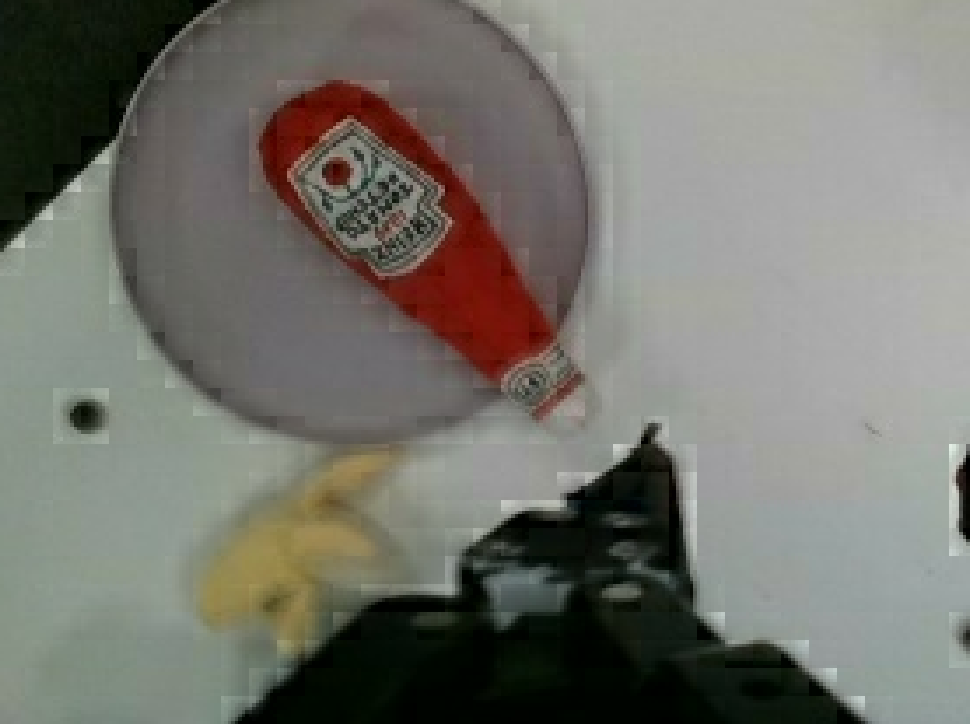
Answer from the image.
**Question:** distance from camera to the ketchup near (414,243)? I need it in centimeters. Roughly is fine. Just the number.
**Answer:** 50

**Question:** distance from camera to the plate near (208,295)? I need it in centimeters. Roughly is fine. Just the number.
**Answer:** 54

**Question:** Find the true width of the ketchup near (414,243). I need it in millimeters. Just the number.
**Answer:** 56

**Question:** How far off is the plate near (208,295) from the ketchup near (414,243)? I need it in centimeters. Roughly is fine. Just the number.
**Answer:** 12

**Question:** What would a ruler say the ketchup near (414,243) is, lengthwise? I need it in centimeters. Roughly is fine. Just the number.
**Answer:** 20

